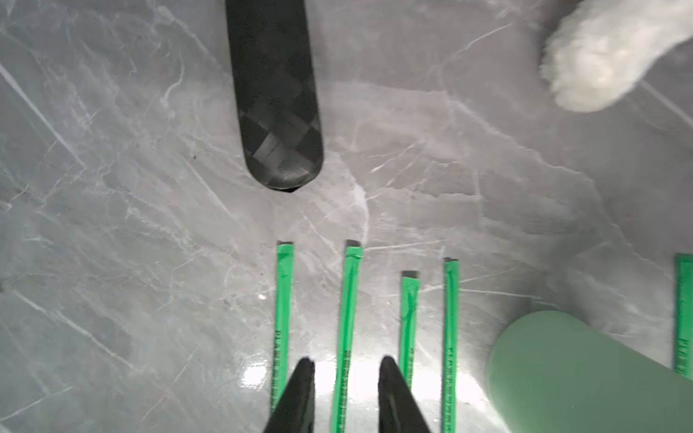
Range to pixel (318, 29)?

Pixel (318, 29) sits about 25.1 cm away.

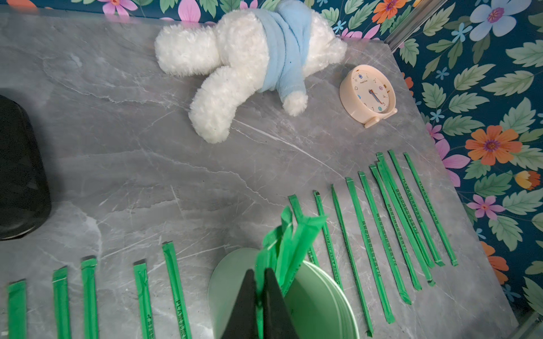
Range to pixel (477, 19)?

Pixel (477, 19) sits about 44.1 cm away.

